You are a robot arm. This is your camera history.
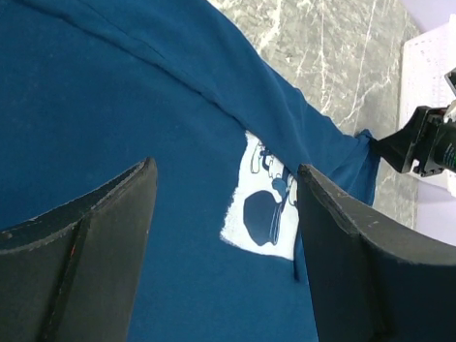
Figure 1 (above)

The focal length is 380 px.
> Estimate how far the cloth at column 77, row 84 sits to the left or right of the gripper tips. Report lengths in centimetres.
10.5 centimeters to the left
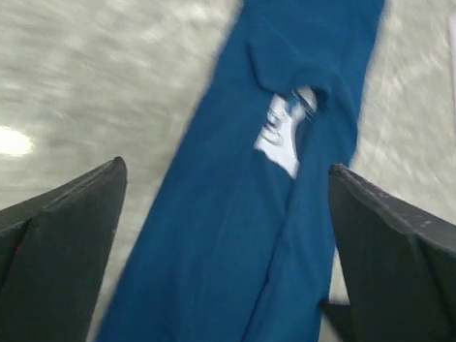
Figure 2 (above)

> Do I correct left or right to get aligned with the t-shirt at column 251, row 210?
right
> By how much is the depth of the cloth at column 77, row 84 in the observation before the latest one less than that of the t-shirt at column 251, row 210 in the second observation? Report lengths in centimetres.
17.1 centimeters
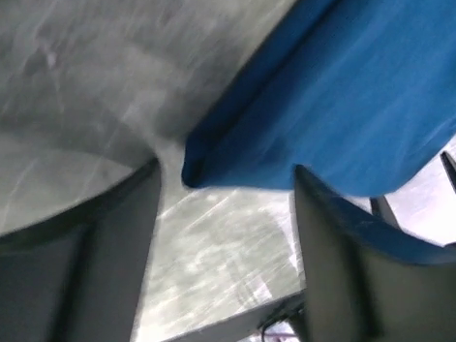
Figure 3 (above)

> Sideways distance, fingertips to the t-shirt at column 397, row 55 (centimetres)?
7.3 centimeters to the right
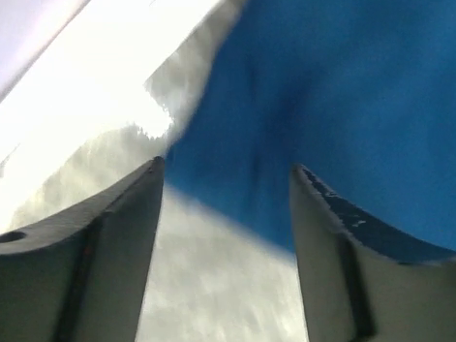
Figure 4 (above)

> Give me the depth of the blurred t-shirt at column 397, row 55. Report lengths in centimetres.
20.2 centimeters
